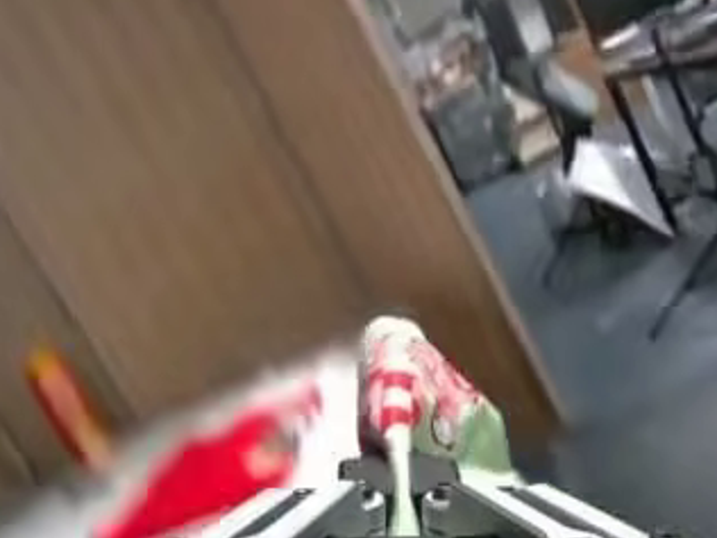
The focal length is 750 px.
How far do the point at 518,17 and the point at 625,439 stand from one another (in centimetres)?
262.4

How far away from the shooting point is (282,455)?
2.601 ft

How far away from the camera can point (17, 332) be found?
1418 millimetres

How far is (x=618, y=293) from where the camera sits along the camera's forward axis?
9.296 feet

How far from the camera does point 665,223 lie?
3170 mm

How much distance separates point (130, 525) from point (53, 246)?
2.173ft

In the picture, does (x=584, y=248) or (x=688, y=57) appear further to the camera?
(x=584, y=248)

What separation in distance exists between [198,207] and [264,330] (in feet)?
0.852

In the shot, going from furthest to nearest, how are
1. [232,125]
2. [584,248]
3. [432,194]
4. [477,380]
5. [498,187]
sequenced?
[498,187] > [584,248] > [232,125] > [477,380] > [432,194]

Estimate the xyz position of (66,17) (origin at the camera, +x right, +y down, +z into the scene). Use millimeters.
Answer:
(-489, -422, 1264)

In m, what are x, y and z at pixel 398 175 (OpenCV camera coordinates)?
(0.056, -0.130, 1.050)

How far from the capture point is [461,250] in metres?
1.020

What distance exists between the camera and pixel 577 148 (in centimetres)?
342.9

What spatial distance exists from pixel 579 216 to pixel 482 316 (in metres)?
2.826

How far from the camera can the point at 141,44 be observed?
129.4cm

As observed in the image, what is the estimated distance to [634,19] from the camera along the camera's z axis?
208.3 centimetres

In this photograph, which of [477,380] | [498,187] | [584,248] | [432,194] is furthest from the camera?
[498,187]

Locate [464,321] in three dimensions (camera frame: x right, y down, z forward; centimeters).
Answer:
(15.9, 7.9, 112.5)

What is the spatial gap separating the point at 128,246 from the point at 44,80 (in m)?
0.311

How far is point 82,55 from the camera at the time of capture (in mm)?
1280

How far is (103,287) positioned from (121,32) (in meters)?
0.443

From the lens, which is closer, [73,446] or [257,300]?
[73,446]

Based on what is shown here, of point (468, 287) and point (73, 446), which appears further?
point (73, 446)
